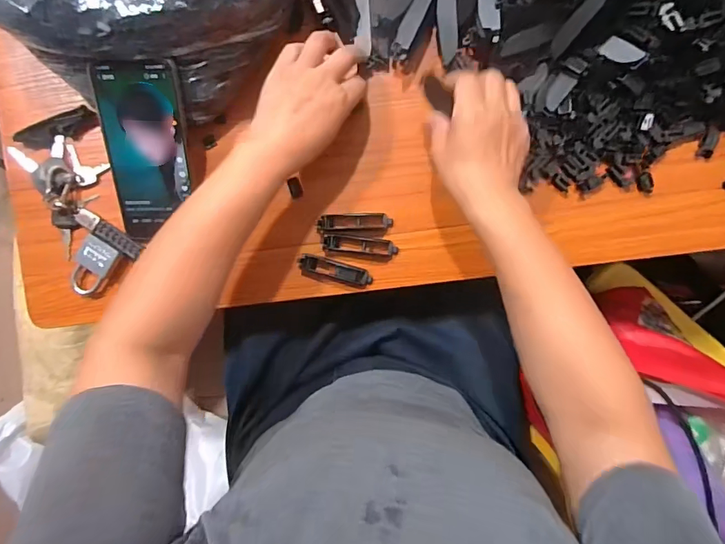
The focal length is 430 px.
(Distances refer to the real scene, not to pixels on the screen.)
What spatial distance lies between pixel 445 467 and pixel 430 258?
0.725ft

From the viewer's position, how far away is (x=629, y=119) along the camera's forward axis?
0.430m

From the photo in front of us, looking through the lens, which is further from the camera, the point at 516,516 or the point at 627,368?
the point at 627,368

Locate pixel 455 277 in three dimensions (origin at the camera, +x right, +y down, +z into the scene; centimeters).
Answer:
(9.5, 0.5, 45.4)

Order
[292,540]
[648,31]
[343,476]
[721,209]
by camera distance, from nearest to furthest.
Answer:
[292,540] < [343,476] < [648,31] < [721,209]

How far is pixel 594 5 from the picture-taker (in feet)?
1.249

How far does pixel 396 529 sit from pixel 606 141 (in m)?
0.394

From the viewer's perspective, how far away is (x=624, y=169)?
443 millimetres

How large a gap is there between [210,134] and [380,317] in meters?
0.295

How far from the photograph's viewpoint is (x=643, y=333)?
0.652 m

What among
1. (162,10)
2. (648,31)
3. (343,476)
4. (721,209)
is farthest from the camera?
(721,209)

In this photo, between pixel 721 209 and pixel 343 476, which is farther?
pixel 721 209

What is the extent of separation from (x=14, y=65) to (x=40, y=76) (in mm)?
23

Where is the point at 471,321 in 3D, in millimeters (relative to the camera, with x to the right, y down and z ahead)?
(133, 61, 541)

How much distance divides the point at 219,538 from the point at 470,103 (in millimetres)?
346

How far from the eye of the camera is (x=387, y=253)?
445 millimetres

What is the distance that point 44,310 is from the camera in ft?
1.488

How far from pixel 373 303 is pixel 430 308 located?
0.236 feet

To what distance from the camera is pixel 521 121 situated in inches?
14.07

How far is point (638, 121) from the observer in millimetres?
431

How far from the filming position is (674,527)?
25.3 centimetres

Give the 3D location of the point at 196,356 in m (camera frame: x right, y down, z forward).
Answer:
(-0.409, 0.207, 1.034)

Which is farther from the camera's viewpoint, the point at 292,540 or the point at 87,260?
the point at 87,260
